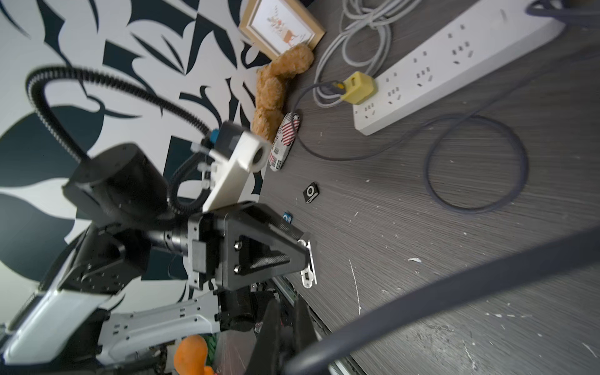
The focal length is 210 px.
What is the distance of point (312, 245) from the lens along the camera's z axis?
19.8 centimetres

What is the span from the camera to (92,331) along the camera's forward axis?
1.144 ft

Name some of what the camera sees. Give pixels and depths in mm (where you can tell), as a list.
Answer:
- dark charging cable (455, 285)
- black player (311, 192): 470 mm
- yellow adapter (358, 87): 316 mm

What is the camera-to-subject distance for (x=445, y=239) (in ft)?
0.838

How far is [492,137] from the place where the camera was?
0.234m

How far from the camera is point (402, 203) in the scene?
0.306 meters

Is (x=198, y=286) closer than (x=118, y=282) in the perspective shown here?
Yes

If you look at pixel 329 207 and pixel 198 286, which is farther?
pixel 329 207

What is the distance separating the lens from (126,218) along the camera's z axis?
197mm

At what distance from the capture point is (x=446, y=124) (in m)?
0.275

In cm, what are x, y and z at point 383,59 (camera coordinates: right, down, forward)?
(16.7, -21.2, 36.9)

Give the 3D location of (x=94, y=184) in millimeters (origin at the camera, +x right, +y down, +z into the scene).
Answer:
(-166, -4, 179)

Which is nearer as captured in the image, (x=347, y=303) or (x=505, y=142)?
(x=505, y=142)

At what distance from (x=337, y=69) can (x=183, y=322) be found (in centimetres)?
58.4

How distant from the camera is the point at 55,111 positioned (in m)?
0.480

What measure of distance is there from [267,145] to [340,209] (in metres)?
0.242

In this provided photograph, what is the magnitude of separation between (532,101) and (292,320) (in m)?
0.308

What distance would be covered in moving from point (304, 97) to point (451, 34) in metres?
0.353
